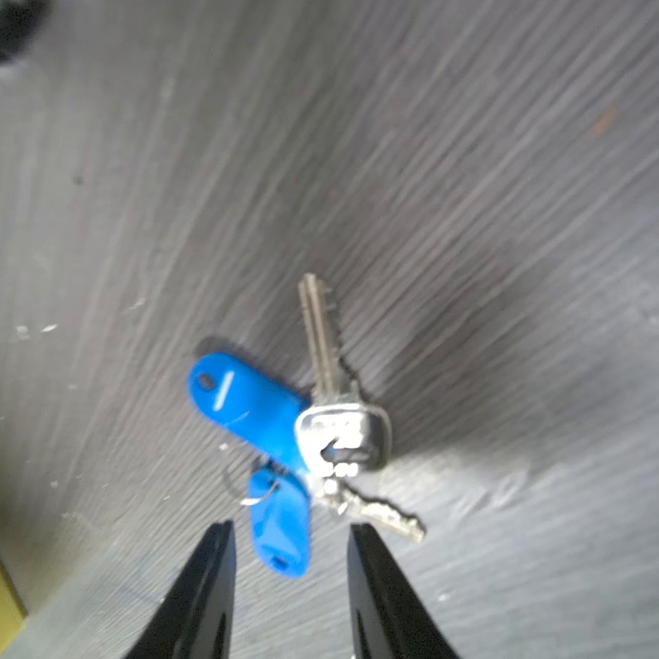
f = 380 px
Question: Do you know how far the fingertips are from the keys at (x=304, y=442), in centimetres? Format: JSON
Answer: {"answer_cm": 2.4}

